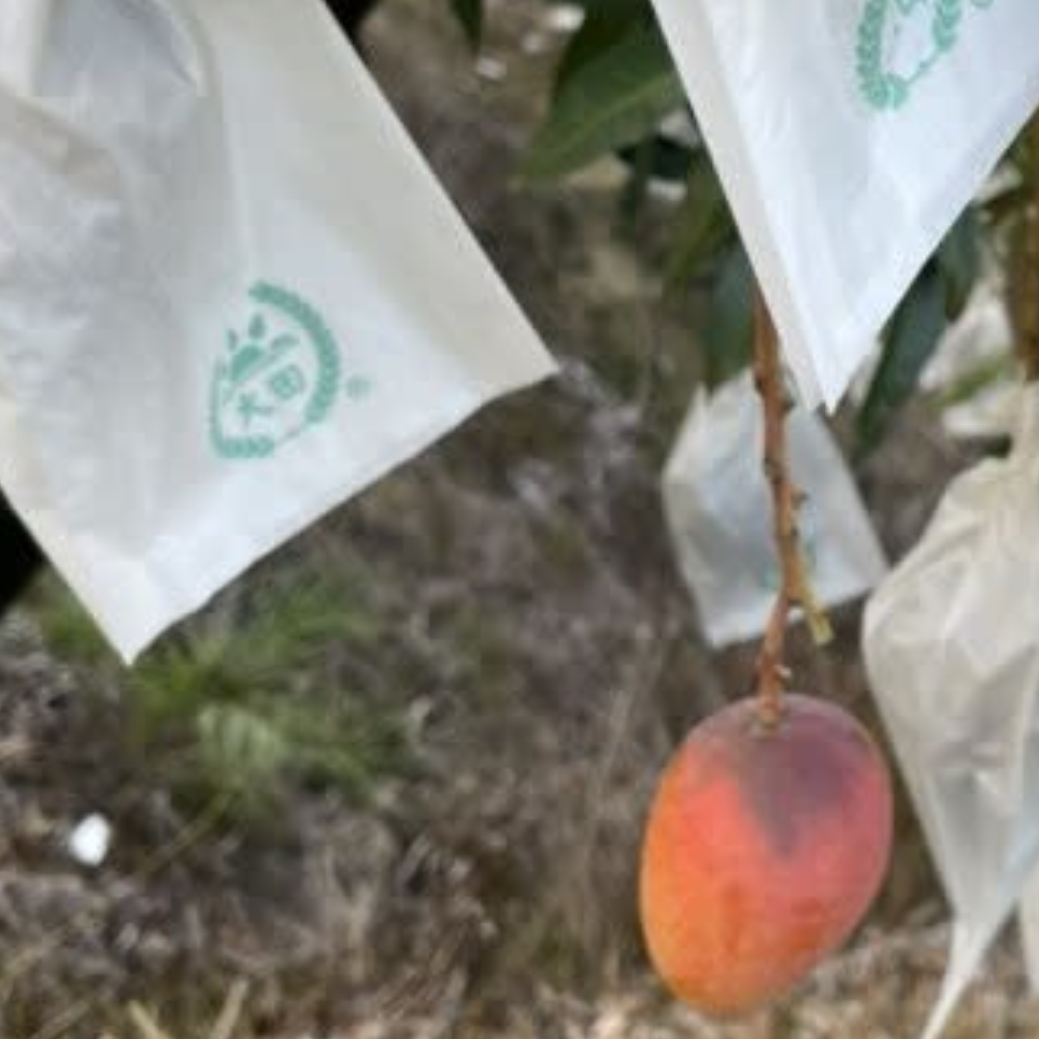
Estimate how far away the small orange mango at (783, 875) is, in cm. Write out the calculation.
Edges: (761, 696), (761, 1009)
Actual span ≈ 9.8 cm
Span in pixels = 1009 - 696 = 313 px
Focal length ≈ 2900 px
Depth = focal length × actual span / span in pixels = 2900 × 9.8 / 313 = 90.8 cm
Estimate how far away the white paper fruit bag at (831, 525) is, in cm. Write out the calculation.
Edges: (736, 375), (828, 614)
Actual span ≈ 16.4 cm
Span in pixels = √((828 - 736)² + (614 - 375)²) = 256 px
Depth = focal length × actual span / span in pixels = 2900 × 16.4 / 256 = 185.8 cm
